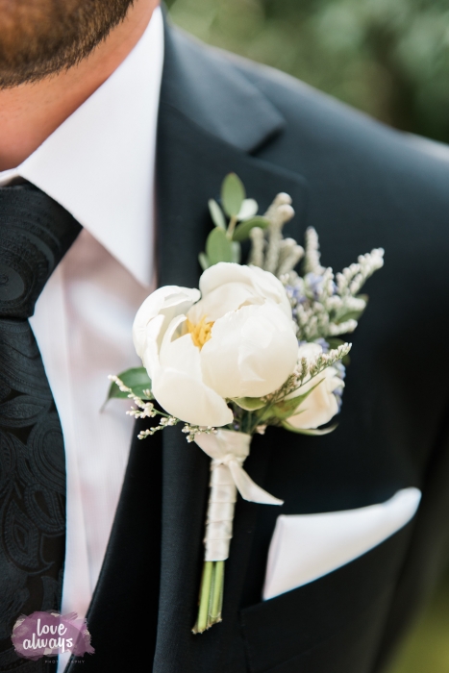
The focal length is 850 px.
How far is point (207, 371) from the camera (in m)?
0.372
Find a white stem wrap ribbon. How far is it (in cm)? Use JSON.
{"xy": [227, 487], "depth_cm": 44.0}
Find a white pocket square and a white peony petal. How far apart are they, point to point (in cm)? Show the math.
White pocket square: at (331, 539), depth ≈ 48.1 cm
White peony petal: at (249, 352), depth ≈ 36.7 cm
Offset in the image plane ≈ 11.9 cm
Depth offset = 48.1 − 36.7 = 11.4 cm
Total distance = √(offset in the image plane² + depth offset²) = √(11.9² + 11.4²) = 16.5 cm
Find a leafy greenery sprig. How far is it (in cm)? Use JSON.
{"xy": [230, 223], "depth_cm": 47.6}
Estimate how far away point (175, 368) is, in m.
0.367
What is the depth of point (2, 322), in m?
0.439
